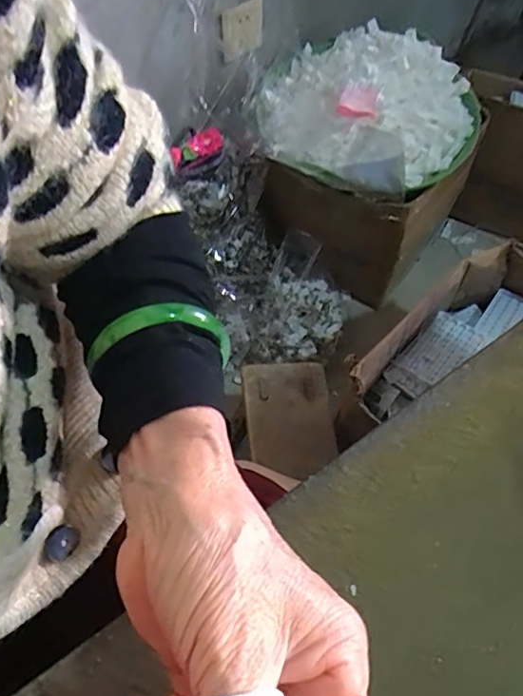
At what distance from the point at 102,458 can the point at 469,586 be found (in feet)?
0.714

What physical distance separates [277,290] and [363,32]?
50.8 cm

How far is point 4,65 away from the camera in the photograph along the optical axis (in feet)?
0.596

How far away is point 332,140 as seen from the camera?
0.901 meters

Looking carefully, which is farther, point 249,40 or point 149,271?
point 249,40

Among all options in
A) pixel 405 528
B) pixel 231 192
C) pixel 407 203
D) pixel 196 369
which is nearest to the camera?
pixel 196 369

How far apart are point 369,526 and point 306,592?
0.329 ft

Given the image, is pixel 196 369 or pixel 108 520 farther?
pixel 108 520

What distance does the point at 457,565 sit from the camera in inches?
10.47

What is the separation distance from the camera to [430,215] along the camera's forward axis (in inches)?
43.06

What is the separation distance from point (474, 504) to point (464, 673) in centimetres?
7.8

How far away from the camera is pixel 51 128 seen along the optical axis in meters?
0.229

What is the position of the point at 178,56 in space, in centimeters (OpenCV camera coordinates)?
(-13.1, -45.5, 83.7)

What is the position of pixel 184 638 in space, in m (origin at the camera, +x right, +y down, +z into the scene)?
(-0.024, 0.089, 0.163)

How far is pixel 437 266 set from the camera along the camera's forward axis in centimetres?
123.8

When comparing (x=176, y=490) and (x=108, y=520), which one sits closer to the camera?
(x=176, y=490)

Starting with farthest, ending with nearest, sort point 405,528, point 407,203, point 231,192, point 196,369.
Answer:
point 231,192 > point 407,203 > point 405,528 > point 196,369

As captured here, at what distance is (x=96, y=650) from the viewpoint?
0.242 meters

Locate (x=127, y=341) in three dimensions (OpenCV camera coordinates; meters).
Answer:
(-0.064, -0.003, 0.255)

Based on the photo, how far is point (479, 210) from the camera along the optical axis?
119.6 cm

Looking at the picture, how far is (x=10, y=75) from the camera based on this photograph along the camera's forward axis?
0.614 ft

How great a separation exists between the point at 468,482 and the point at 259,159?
0.809 metres

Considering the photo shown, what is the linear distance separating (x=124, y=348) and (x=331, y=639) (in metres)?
0.152
